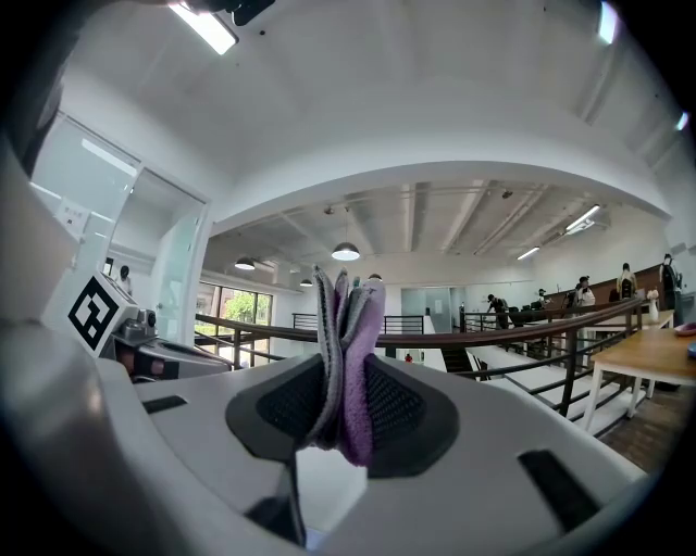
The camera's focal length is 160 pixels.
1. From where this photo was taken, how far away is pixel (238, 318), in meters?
About 5.645 m.
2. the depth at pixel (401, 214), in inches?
About 166.4 in.
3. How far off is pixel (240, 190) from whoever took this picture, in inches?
About 70.4 in.
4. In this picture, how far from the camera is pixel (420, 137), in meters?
About 1.111 m.
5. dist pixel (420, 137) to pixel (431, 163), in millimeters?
About 361 mm.
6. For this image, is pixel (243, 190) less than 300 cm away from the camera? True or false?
True.
